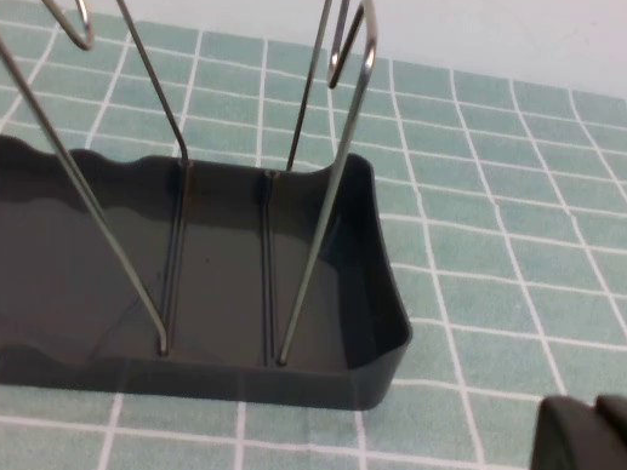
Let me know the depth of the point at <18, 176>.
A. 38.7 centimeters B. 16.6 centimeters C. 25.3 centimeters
A. 38.7 centimeters
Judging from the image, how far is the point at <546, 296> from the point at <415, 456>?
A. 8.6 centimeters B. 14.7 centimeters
B. 14.7 centimeters
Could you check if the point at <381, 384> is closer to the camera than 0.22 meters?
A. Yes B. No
B. No
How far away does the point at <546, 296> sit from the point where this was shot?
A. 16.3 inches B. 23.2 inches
A. 16.3 inches
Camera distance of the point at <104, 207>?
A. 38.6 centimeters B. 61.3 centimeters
A. 38.6 centimeters
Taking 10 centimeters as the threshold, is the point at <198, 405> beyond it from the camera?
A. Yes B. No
A. Yes
